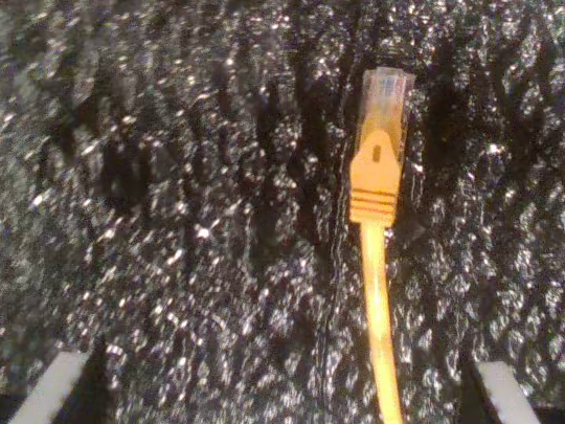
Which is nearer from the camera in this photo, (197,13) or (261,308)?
(197,13)

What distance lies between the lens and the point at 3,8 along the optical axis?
5.81 inches

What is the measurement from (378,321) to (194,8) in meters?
0.099

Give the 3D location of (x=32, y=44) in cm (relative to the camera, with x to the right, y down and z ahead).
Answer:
(-5.9, -3.9, 15.1)

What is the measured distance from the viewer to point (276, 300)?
0.184m

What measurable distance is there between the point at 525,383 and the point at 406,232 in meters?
0.070

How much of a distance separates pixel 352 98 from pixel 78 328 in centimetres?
10.0

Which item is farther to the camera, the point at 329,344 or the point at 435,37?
the point at 329,344

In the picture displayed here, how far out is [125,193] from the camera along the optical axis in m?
0.167

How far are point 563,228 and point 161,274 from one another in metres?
0.114

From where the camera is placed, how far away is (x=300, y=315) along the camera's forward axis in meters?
0.187

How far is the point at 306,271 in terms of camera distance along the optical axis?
7.12 inches

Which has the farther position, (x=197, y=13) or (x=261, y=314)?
(x=261, y=314)

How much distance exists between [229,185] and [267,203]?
0.037ft

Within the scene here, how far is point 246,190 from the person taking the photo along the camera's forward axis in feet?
0.552

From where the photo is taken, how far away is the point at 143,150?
0.162 m

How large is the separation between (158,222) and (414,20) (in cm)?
8.3

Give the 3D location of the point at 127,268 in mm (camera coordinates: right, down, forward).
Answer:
(-43, 16, 176)

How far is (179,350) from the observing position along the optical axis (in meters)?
0.189

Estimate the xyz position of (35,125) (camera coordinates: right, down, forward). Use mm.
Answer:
(-61, -21, 158)

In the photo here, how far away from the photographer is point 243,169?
0.544ft
